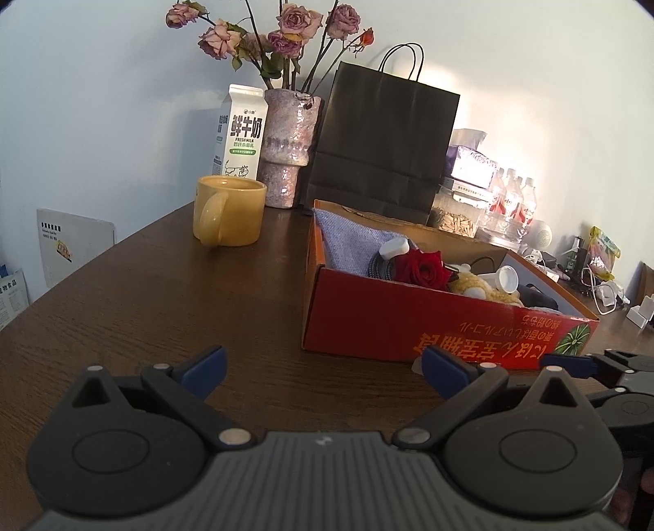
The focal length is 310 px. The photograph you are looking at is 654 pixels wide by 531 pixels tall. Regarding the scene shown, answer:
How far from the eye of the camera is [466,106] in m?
0.596

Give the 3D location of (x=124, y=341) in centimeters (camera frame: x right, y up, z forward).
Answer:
(-14.6, -5.0, 18.4)

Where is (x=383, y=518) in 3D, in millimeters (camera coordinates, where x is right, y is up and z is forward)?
(9, -40, 37)

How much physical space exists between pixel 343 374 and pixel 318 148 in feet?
1.523

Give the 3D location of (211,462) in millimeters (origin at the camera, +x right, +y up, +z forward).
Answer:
(-22, -37, 49)

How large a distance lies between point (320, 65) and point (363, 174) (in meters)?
0.276

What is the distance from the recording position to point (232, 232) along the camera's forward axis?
36.8 centimetres

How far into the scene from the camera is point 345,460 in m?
0.052

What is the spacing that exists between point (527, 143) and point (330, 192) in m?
0.551

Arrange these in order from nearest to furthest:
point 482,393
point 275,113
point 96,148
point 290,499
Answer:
point 290,499 < point 482,393 < point 275,113 < point 96,148

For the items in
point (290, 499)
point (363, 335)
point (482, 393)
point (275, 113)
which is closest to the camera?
point (290, 499)

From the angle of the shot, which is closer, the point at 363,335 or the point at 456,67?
the point at 363,335

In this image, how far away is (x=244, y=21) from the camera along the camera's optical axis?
0.517 m

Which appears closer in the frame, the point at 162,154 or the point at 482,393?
the point at 482,393

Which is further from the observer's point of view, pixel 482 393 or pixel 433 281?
pixel 433 281

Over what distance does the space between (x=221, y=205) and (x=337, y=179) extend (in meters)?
0.312

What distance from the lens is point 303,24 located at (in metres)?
0.375

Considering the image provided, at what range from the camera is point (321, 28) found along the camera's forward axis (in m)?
0.515

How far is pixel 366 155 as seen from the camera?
55.9cm

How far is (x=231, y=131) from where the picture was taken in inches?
18.76

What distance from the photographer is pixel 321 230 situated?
0.271m

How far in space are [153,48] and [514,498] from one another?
0.936 m

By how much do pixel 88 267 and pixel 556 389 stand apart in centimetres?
37.5
